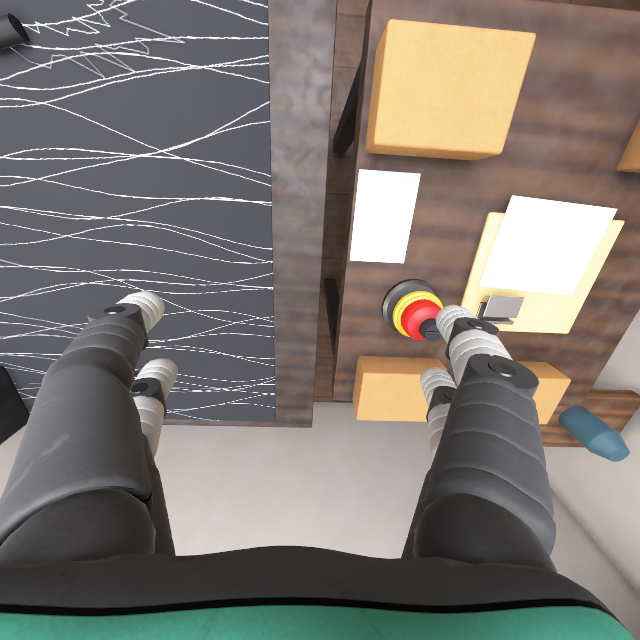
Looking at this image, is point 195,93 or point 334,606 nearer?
point 334,606

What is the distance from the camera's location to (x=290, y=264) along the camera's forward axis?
0.428 metres

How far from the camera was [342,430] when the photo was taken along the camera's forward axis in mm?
1323

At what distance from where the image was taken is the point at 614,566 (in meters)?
0.869

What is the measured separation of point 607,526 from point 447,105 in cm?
141.0

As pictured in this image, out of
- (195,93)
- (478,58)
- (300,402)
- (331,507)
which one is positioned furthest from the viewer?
(331,507)

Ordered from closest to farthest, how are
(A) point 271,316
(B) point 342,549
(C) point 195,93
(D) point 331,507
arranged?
(C) point 195,93, (A) point 271,316, (B) point 342,549, (D) point 331,507

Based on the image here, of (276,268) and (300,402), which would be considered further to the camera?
(300,402)

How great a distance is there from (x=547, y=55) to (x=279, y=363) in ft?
1.909

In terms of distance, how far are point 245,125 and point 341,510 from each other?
117.5 cm

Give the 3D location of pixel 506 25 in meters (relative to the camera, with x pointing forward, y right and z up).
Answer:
(0.315, 0.225, 0.355)

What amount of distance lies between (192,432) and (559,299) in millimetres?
1433

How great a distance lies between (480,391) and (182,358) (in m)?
0.525

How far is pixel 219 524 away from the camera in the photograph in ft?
3.002

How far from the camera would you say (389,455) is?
1.206m

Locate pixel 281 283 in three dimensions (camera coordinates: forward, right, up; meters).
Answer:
(0.441, -0.065, 0.062)

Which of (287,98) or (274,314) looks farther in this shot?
(274,314)

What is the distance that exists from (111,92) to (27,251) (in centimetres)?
27.4

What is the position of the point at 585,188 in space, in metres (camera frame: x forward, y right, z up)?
(0.393, 0.399, 0.198)

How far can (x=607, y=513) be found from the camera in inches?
35.44

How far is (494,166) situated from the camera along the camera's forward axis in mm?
377

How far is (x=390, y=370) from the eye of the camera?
1.516 ft

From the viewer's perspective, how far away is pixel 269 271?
16.87 inches
